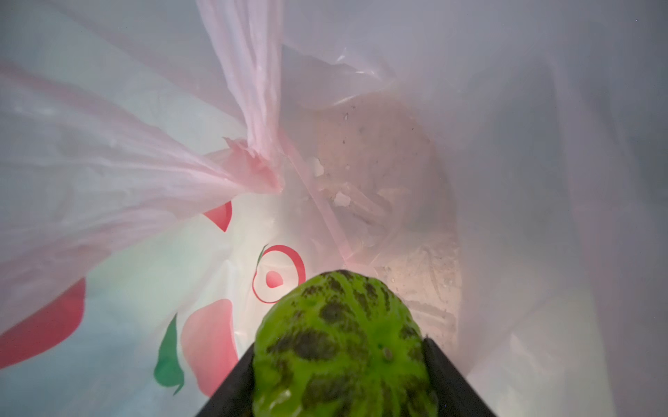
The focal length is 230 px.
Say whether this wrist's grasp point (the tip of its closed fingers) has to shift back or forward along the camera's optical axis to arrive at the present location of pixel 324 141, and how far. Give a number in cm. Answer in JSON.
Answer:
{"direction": "forward", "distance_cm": 9.6}

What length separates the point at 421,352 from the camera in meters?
0.075

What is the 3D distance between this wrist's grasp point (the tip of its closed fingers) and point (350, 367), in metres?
0.034

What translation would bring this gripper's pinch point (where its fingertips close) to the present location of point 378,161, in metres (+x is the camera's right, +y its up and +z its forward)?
(0.031, 0.090, 0.085)

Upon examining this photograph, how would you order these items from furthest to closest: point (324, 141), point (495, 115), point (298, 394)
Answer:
point (324, 141), point (495, 115), point (298, 394)

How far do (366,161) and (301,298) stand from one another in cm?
12.8

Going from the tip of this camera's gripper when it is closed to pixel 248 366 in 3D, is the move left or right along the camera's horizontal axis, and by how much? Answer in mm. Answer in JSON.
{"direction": "left", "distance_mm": 25}

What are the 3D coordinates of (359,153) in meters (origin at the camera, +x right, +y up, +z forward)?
(0.016, 0.046, 0.183)

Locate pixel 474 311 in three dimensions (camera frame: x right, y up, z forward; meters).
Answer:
(0.099, -0.065, 0.173)

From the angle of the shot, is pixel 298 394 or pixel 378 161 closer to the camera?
pixel 298 394

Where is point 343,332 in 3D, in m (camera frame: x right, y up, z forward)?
(0.001, -0.031, 0.068)

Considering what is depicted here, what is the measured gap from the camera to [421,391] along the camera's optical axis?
0.217ft

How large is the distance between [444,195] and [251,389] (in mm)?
154

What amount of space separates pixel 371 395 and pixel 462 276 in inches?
5.40

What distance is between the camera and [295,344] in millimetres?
65

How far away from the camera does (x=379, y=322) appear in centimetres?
7.5

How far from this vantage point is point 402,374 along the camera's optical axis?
0.067 m

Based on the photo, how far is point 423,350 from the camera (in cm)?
7.6

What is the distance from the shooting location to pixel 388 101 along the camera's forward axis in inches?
6.68

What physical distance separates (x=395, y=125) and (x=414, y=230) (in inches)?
2.92

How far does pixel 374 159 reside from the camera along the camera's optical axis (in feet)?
0.589

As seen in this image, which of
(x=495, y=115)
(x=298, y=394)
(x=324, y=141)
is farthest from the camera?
(x=324, y=141)

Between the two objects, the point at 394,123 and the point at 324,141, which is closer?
the point at 394,123

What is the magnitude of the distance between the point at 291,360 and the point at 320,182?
0.149 metres

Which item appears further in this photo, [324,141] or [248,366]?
[324,141]

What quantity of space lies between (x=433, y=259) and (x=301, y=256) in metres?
0.111

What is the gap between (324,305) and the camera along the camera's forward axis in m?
0.073
